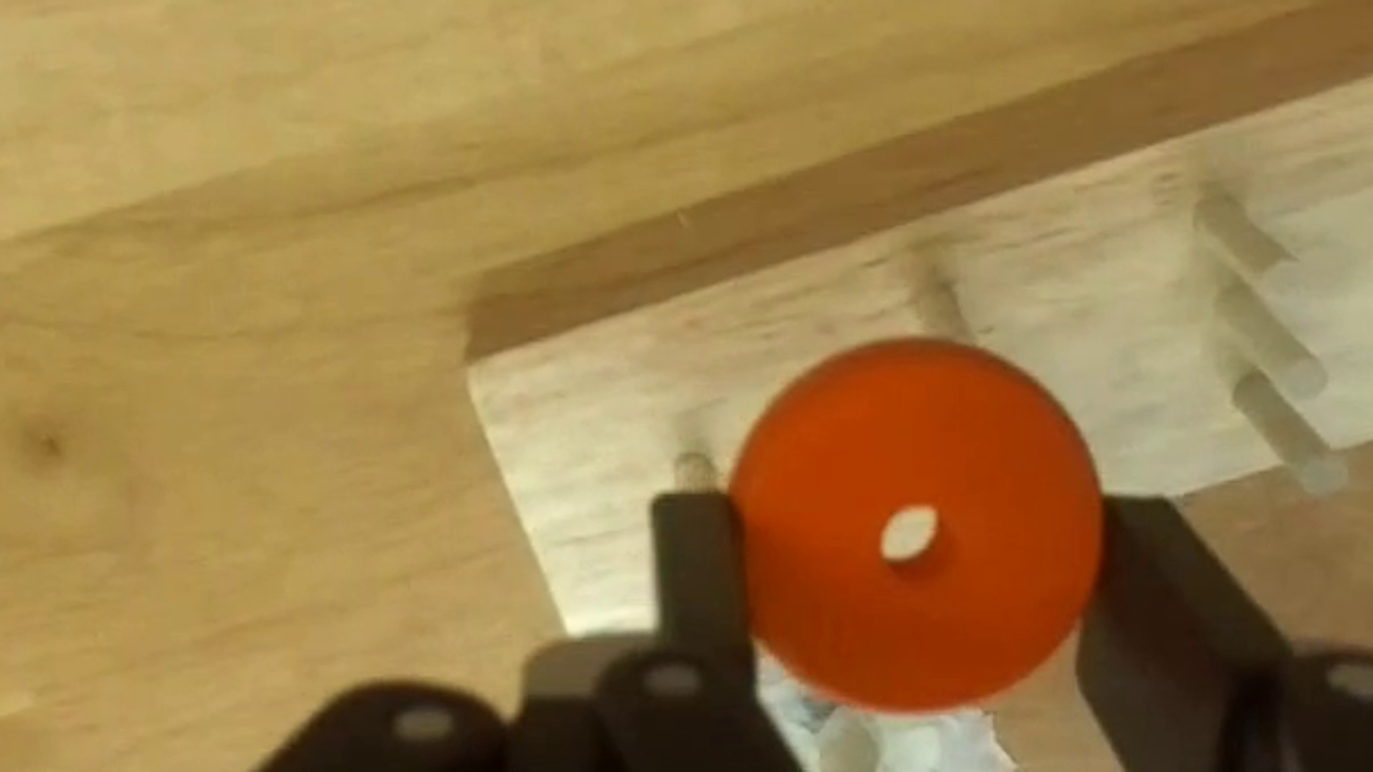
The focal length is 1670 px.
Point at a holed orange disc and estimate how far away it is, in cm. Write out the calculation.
Position in the image: (921, 508)
Edges: (892, 343), (948, 708)
Size in the image = sqrt((948 - 892)^2 + (708 - 343)^2) = 369 px
True size: about 3.6 cm
Distance from the camera = focal length * true size / size in the image = 1670 * 3.6 / 369 = 16.3 cm
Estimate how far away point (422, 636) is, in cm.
27.3
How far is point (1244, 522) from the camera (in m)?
0.263
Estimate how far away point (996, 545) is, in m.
0.162
